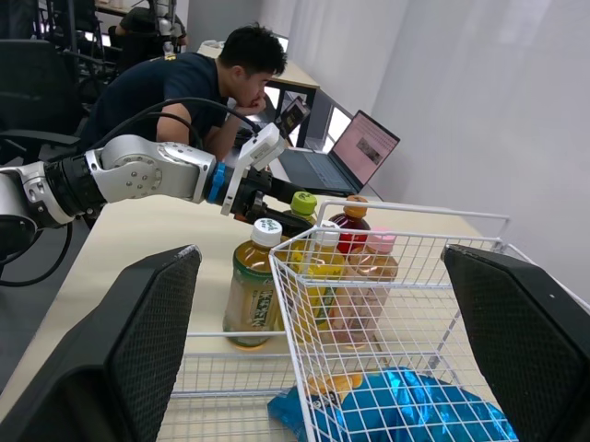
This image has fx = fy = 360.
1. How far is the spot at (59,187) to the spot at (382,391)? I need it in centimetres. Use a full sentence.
The spot at (59,187) and the spot at (382,391) are 33.6 centimetres apart.
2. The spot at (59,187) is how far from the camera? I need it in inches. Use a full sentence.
The range from the camera to the spot at (59,187) is 13.4 inches.
